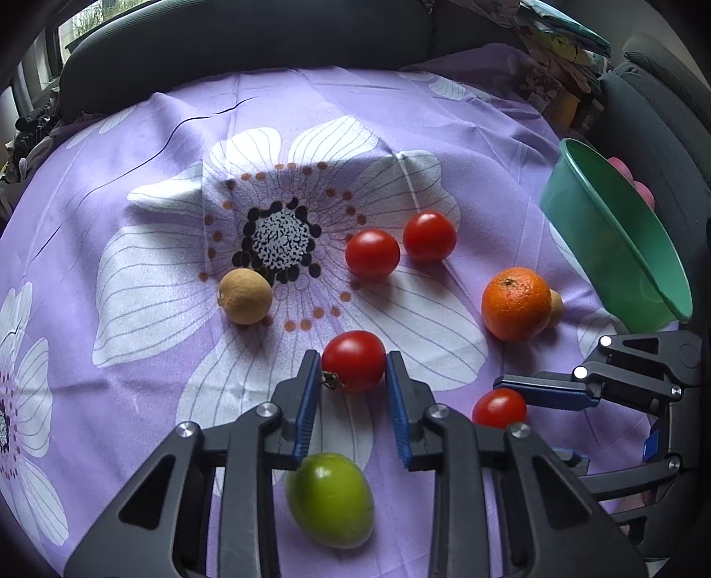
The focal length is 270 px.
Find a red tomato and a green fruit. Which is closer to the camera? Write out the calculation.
Red tomato: at (354, 356), depth ≈ 11.1 cm
Green fruit: at (329, 496), depth ≈ 7.5 cm
Comparison: 7.5 < 11.1
Closer: green fruit
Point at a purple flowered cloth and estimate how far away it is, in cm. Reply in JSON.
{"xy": [228, 167], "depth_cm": 14.4}
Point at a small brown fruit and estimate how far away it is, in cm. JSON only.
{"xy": [245, 295], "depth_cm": 11.9}
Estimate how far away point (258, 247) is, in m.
0.140
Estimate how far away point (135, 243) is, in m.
0.113
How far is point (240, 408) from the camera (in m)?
0.106
